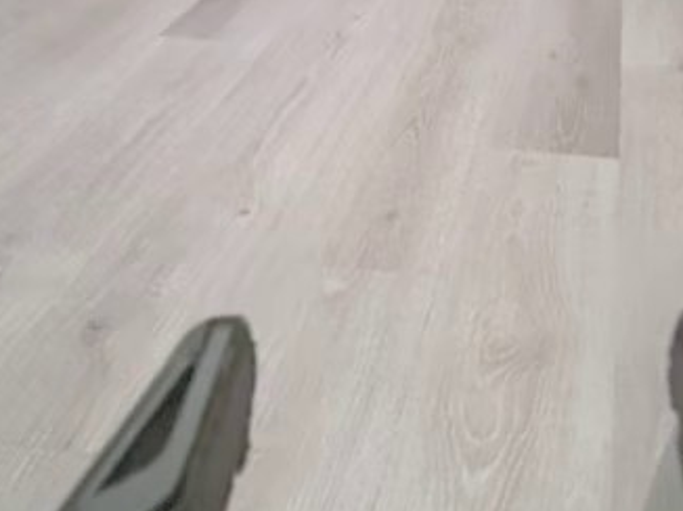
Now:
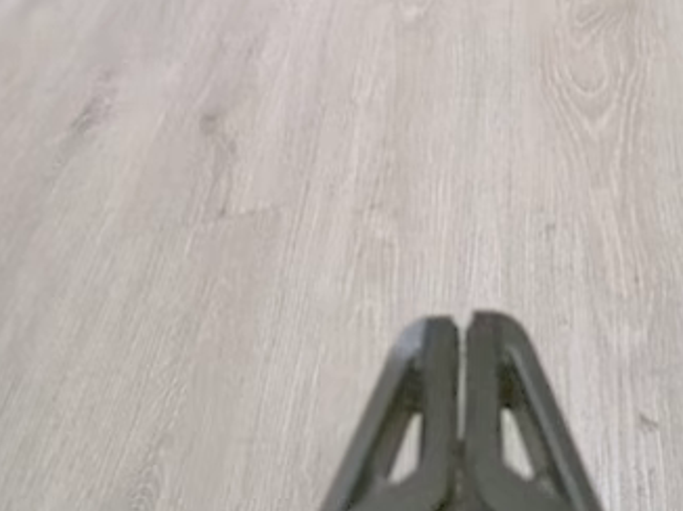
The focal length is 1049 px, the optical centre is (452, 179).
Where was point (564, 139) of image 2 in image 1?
[435, 492]
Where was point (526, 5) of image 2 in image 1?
[441, 322]
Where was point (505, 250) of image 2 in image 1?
out of view
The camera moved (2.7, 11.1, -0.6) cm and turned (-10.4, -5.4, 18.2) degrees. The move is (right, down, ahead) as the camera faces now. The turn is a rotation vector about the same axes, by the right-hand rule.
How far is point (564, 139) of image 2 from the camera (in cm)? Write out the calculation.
In image 1: (435, 492)
Lens distortion: small
Corrected for the turn = (435, 492) rotated by (10.4, 5.4, -18.2) degrees = (598, 272)
Parallax in y = 272 - 139 = 133 px
Pixels from centre = 272 - 179 = 93 px
Depth = (focal length * move down - pixels from centre * move ahead) / parallax = (1049 * 11.1 - 93 * (-0.6)) / 133 = (11643.9 - (-55.8)) / 133 = 11699.7 / 133 = 88.0 cm
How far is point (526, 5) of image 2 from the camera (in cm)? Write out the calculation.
In image 1: (441, 322)
Lens distortion: small
Corrected for the turn = (441, 322) rotated by (10.4, 5.4, -18.2) degrees = (554, 115)
Parallax in y = 115 - 5 = 110 px
Pixels from centre = 115 - 179 = -64 px
Depth = (focal length * move down - pixels from centre * move ahead) / parallax = (1049 * 11.1 - (-64) * (-0.6)) / 110 = (11643.9 - 38.4) / 110 = 11605.5 / 110 = 105.5 cm
